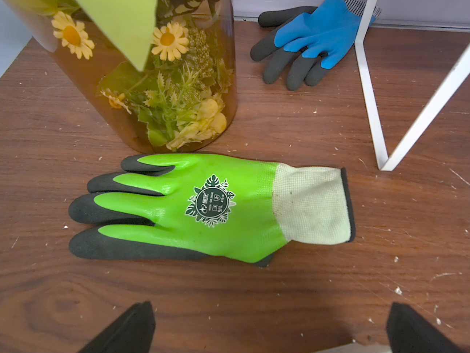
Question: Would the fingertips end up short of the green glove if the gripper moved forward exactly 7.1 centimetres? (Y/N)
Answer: Y

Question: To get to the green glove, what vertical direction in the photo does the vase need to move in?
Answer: down

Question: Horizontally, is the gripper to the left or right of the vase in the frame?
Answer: right

